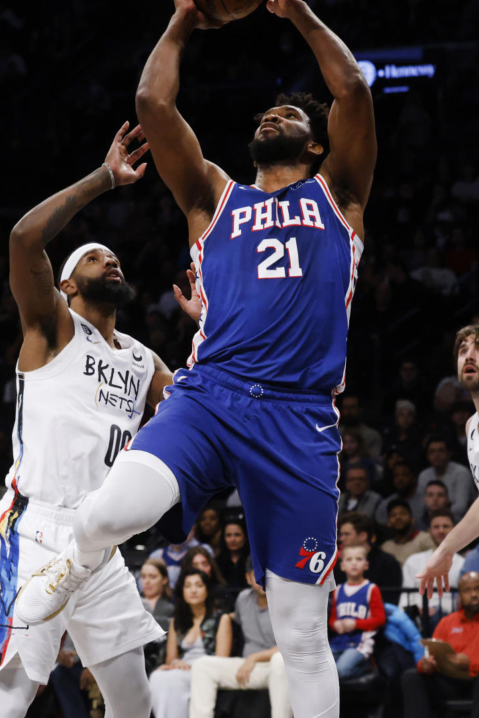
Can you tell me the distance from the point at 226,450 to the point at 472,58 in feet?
50.5

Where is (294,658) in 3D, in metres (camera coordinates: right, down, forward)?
(0.19, 1.02, 4.08)

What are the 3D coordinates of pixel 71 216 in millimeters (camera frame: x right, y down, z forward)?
(-722, -615, 5116)

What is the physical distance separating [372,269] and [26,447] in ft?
34.8

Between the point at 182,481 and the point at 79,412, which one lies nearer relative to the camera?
the point at 182,481

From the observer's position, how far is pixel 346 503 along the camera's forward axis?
10.7m

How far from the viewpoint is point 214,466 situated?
416 centimetres

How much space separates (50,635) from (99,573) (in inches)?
13.1

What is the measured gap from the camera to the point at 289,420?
418 cm

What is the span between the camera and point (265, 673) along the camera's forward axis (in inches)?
352

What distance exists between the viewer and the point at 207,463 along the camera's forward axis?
13.5 feet

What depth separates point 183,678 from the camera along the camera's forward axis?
360 inches

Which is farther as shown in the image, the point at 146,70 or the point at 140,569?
the point at 140,569

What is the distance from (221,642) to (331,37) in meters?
5.83

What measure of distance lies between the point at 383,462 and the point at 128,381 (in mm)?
6698

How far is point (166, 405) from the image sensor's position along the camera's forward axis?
4306 mm

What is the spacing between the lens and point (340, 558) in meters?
9.33

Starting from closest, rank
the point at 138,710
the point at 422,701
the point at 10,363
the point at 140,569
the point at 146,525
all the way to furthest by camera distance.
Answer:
the point at 146,525
the point at 138,710
the point at 422,701
the point at 140,569
the point at 10,363

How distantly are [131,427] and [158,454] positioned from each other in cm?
129

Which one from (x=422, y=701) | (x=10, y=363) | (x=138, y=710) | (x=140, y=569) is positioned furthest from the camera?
(x=10, y=363)

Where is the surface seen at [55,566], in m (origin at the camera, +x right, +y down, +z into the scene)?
(-0.66, 0.75, 4.30)

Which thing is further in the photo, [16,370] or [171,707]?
[171,707]

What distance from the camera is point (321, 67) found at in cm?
450
